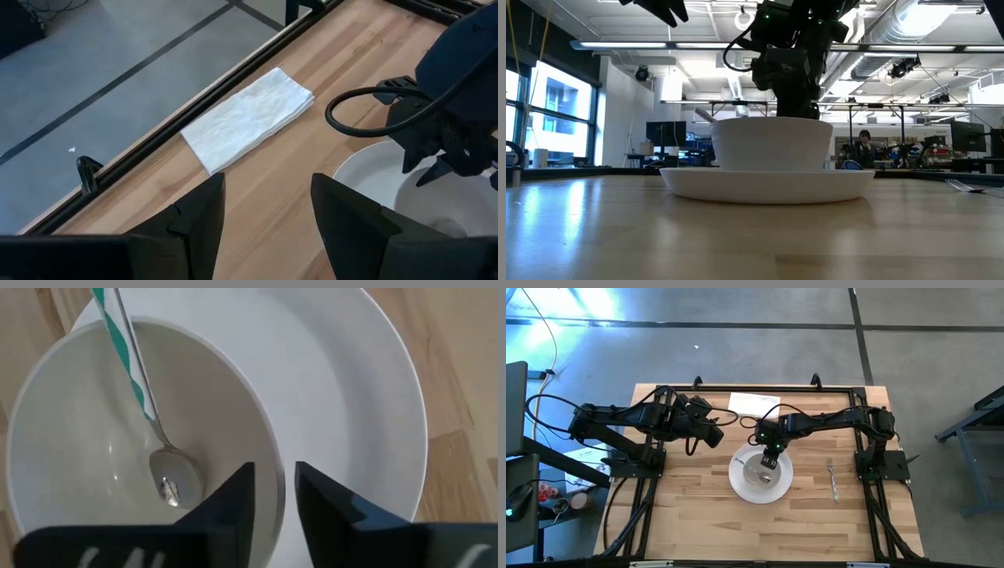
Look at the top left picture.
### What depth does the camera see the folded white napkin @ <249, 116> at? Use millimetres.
It's about 471 mm away.

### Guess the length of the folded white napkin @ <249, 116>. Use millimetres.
238 mm or so.

